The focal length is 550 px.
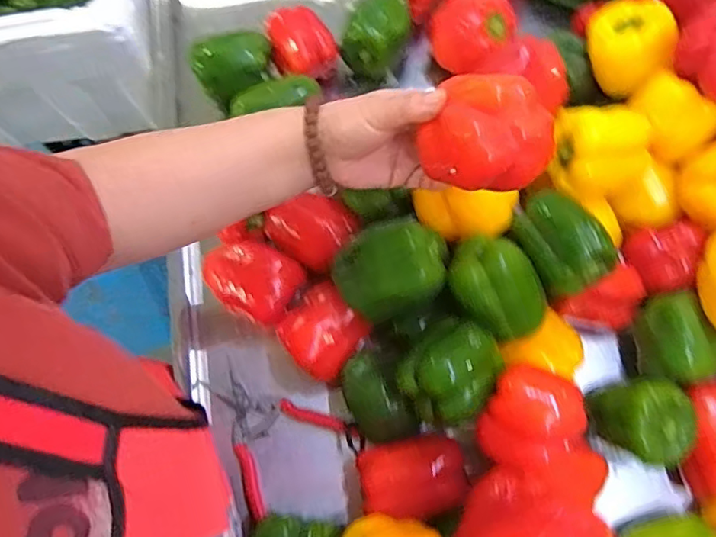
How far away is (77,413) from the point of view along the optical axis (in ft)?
0.816

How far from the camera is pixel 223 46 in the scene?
2.126 feet

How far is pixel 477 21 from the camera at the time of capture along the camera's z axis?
1.882 feet

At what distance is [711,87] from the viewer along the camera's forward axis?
49.3 centimetres

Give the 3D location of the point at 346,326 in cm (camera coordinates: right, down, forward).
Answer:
(-1.0, 5.5, 53.1)

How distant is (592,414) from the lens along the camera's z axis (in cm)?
50.7

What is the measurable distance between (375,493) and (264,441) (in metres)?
0.149

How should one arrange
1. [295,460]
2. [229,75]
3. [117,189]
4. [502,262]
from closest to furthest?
[117,189]
[502,262]
[295,460]
[229,75]

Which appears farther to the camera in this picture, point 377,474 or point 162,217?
point 377,474

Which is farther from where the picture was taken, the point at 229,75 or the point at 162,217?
the point at 229,75

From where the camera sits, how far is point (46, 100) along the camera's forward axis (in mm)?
832

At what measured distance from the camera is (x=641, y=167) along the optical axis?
0.505 m

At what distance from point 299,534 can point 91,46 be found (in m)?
0.650

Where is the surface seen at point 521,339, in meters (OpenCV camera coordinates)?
(0.148, 0.064, 0.490)

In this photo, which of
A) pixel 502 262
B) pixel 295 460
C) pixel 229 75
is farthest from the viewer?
pixel 229 75

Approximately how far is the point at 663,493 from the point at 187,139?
1.852ft

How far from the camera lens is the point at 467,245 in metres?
0.479

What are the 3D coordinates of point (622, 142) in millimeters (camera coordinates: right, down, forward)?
(242, -115, 491)

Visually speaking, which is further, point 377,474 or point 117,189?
point 377,474

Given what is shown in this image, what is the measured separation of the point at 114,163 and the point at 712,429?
549mm

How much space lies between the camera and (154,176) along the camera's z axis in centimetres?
41.9

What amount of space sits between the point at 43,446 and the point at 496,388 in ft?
1.048

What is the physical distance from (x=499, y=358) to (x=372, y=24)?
16.44 inches
